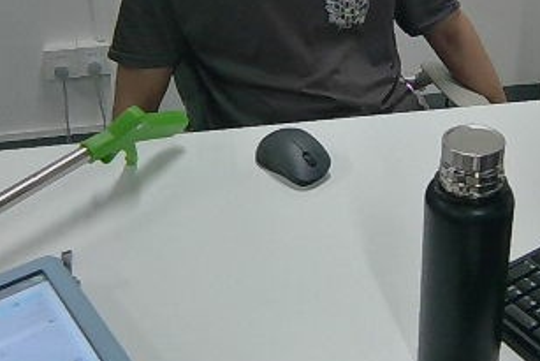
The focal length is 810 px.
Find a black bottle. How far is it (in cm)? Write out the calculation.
Location: (470, 201)
Opposite edges: (422, 256), (506, 259)
Apparent size = sqrt((506 - 422)**2 + (259 - 256)**2) = 84 px
Physical size ~ 6.6 cm
Depth = focal length * physical size / apparent size = 810 * 6.6 / 84 = 63.6 cm
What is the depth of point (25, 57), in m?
2.204
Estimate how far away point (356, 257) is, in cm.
83.9
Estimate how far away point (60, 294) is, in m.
0.738
